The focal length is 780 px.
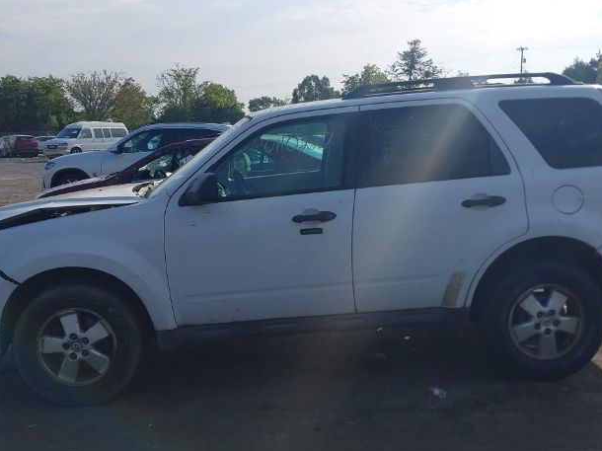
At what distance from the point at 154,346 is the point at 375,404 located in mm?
2162

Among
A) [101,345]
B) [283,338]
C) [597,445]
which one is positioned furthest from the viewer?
[283,338]

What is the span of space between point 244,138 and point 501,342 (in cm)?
224

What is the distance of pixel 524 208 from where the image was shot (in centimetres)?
519

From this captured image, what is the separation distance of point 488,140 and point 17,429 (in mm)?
3598

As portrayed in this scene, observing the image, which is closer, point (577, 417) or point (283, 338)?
point (577, 417)

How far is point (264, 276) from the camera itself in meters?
5.14

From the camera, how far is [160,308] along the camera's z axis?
16.9ft

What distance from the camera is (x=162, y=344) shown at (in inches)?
205

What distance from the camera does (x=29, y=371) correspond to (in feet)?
17.0

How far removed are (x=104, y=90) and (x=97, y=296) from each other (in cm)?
7501

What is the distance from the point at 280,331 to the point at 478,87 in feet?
7.34

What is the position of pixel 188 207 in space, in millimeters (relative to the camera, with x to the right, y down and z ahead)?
(-746, -118, 5126)

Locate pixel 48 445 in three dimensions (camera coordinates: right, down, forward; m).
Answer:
(-1.50, 1.31, 4.66)

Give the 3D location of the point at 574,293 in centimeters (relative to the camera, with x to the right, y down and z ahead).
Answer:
(185, 46, 526)

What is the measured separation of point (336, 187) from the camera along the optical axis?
17.1 feet

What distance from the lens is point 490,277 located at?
210 inches

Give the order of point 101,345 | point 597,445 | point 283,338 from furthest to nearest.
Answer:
point 283,338
point 101,345
point 597,445

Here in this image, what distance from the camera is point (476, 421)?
4.78 meters

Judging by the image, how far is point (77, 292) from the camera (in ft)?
16.7

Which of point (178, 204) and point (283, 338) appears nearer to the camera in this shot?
point (178, 204)

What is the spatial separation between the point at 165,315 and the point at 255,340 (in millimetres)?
1532
